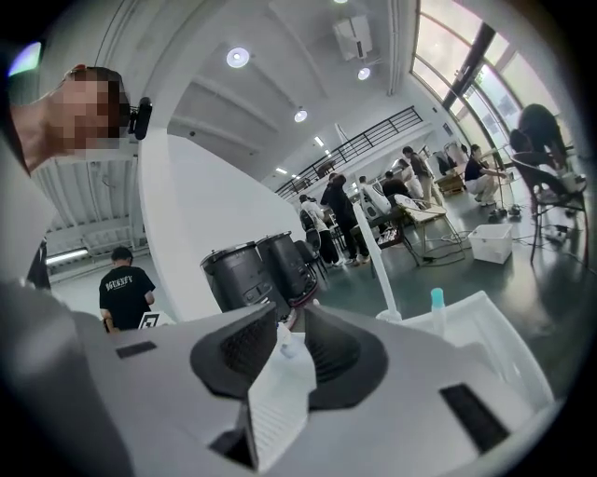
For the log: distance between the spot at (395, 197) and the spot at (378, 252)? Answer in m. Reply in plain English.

Straight-line distance, the spot at (395, 197) to the spot at (378, 252): 1.47 m.

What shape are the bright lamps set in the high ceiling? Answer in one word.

round

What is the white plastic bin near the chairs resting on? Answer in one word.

floor

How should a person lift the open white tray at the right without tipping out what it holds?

Keep it level, supporting both sides

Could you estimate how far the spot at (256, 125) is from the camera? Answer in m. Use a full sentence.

Looking through the camera, the spot at (256, 125) is about 5.04 m away.

